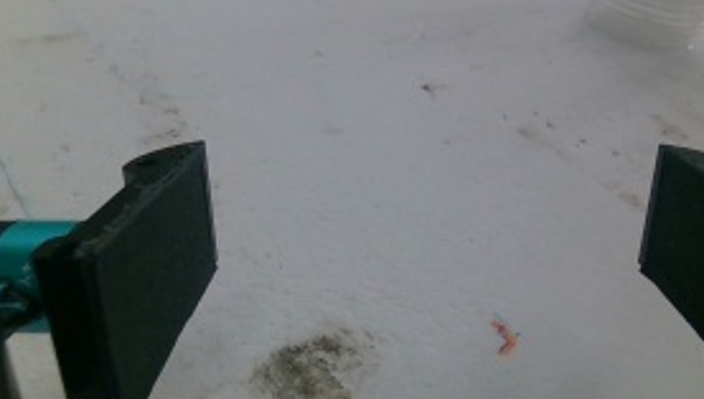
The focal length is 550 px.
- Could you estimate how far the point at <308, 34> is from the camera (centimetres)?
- about 29.1cm
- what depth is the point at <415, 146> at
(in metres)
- about 0.221m
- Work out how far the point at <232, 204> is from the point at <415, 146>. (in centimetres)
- about 7.8cm
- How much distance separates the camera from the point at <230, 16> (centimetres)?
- about 29.8cm
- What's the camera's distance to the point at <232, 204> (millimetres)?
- about 185mm
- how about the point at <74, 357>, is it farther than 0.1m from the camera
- nope
